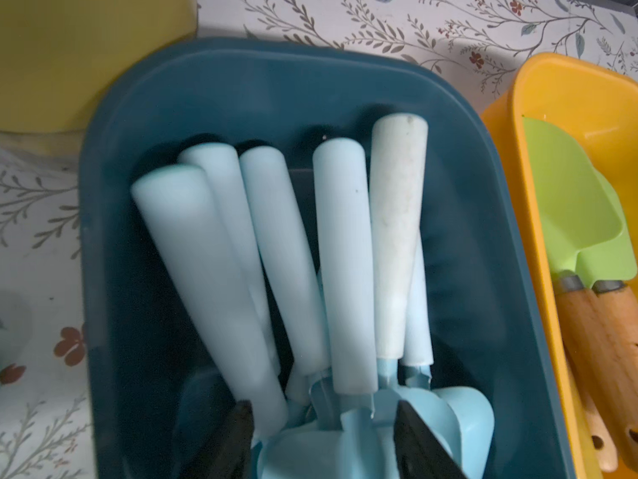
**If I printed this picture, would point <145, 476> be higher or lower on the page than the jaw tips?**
lower

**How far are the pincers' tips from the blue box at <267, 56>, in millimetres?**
118

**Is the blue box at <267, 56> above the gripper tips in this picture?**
yes

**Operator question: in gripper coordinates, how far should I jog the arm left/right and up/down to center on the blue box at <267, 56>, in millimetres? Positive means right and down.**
(-19, -101)

